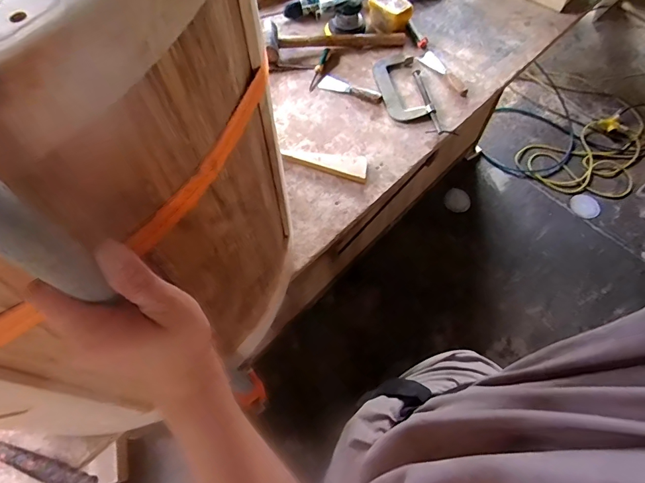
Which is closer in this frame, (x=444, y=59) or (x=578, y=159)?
(x=444, y=59)

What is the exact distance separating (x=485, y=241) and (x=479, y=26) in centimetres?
90.8

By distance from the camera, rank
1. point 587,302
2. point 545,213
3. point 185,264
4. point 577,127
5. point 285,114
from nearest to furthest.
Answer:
1. point 185,264
2. point 285,114
3. point 587,302
4. point 545,213
5. point 577,127

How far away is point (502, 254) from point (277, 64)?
1.18 meters

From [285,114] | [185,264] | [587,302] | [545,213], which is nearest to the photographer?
[185,264]

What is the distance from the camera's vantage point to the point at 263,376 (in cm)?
145.4

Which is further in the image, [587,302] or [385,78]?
[587,302]

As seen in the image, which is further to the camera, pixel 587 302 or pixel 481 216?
pixel 481 216

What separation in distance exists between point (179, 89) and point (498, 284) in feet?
5.24

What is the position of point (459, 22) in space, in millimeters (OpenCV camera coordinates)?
(348, -558, 1035)

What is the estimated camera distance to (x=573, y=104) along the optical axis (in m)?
1.93

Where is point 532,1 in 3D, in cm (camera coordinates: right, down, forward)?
(54.2, -62.1, 105.4)

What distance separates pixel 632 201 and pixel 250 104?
1.86 meters

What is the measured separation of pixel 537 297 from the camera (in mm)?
1575

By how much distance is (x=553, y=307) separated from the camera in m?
1.55

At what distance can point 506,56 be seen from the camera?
38.39 inches

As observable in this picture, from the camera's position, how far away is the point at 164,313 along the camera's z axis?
25.8cm

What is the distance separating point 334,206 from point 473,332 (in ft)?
3.44

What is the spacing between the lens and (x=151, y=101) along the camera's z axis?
0.26 metres

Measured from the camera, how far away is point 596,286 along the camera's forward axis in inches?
60.24

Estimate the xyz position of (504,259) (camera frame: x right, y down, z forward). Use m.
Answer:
(0.739, 0.071, 1.651)

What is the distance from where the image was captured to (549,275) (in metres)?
1.59

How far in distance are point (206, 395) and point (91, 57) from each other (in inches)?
8.77
